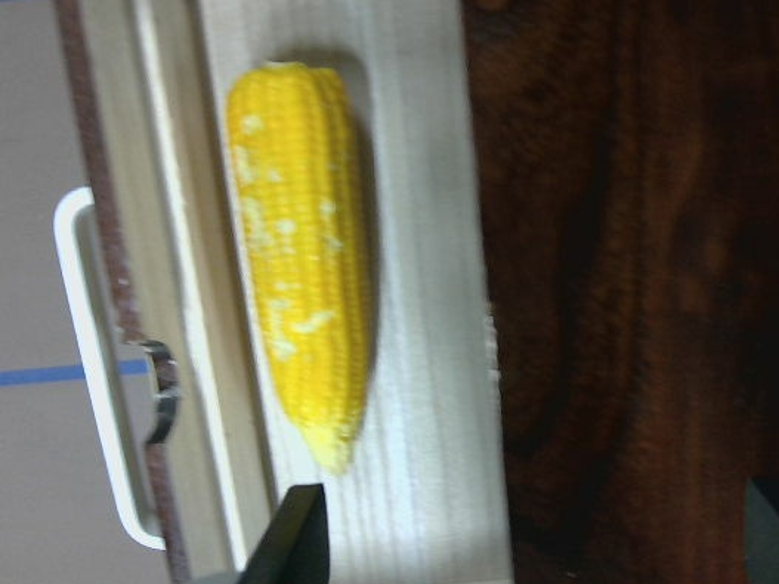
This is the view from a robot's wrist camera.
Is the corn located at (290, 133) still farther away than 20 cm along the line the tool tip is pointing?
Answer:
no
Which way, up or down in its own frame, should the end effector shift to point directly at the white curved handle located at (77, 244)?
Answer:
up
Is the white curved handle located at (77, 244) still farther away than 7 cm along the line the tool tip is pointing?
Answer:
yes
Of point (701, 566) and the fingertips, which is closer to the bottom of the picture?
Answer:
point (701, 566)
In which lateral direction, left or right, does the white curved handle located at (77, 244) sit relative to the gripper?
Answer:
left
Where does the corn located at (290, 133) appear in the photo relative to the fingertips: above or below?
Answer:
above
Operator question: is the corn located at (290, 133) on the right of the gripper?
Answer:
no
